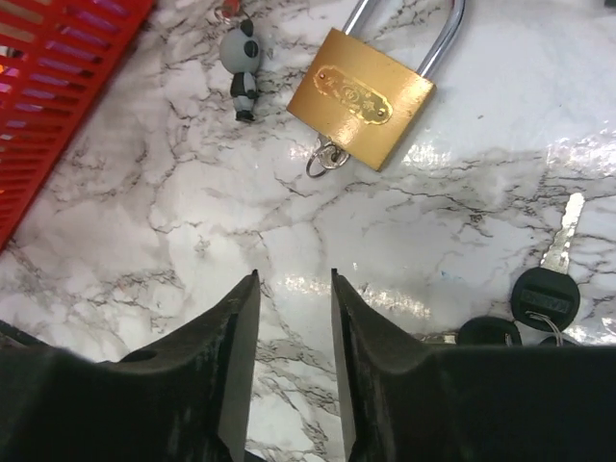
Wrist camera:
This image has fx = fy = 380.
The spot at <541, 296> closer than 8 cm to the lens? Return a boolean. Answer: False
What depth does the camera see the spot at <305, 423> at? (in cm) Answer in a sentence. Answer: In this image, the depth of the spot at <305, 423> is roughly 24.6 cm.
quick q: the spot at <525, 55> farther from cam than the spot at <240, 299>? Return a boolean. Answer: True
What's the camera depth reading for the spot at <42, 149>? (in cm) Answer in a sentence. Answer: The distance between the camera and the spot at <42, 149> comes out to 32.7 cm.
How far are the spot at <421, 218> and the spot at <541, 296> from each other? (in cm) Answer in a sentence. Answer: The direct distance between the spot at <421, 218> and the spot at <541, 296> works out to 6.6 cm.
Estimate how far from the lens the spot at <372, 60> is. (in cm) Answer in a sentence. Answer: Along the camera's viewing axis, the spot at <372, 60> is 18.9 cm out.
